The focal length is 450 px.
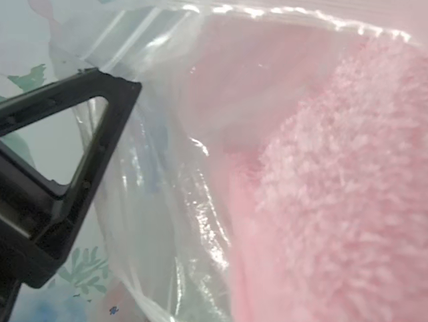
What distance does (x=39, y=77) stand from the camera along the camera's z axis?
67.7 centimetres

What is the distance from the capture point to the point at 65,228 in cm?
20.7

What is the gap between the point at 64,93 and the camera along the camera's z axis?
0.662 feet

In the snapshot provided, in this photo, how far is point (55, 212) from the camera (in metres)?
0.21

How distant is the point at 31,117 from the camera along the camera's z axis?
20.0 cm

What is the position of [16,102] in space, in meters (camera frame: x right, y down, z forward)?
(-0.073, -0.022, 0.198)

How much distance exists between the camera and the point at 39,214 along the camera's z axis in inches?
8.16

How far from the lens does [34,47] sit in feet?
2.21

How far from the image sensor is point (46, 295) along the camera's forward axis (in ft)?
2.32

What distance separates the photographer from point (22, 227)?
0.20 meters
